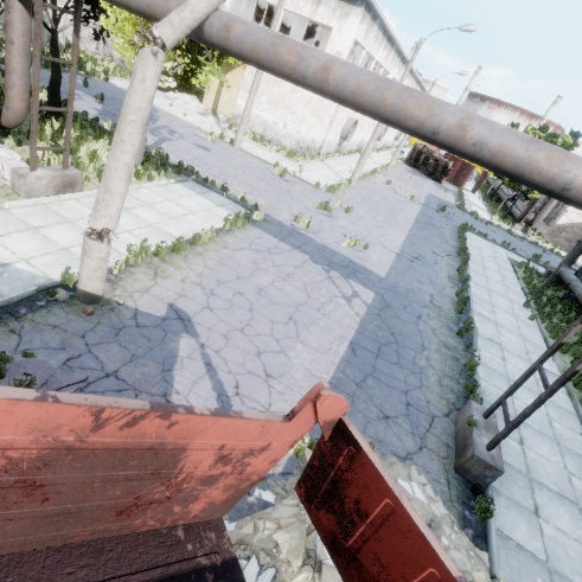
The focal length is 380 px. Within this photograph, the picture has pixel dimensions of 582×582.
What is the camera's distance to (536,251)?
109 feet

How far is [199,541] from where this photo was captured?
3.14 meters

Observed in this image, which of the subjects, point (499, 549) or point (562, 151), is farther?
point (499, 549)

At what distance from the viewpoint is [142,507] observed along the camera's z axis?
2.63 meters

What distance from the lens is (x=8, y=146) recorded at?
11.5 meters

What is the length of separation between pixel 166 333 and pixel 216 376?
137cm

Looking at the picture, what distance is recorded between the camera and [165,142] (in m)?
18.5

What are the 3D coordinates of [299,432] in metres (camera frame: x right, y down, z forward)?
(0.06, 1.17, 3.13)

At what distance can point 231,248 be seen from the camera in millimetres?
11660

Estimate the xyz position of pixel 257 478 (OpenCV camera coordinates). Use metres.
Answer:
(-0.30, 1.67, 3.32)

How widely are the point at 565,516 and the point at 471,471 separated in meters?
2.21

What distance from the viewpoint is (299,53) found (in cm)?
609

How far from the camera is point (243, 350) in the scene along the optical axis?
25.9ft

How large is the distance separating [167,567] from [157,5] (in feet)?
26.9

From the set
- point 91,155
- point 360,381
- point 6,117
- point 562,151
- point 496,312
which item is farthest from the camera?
point 496,312

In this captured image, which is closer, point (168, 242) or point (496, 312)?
point (168, 242)

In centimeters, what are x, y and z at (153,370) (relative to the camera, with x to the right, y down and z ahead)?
(-243, 140, 644)

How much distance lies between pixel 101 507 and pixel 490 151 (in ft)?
20.3

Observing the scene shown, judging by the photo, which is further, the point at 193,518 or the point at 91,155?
the point at 91,155

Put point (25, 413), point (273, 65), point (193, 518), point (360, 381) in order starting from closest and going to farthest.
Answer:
point (25, 413), point (193, 518), point (273, 65), point (360, 381)

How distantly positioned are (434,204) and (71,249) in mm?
31307

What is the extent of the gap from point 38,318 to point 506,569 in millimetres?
8701

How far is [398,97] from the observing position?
5.82 metres
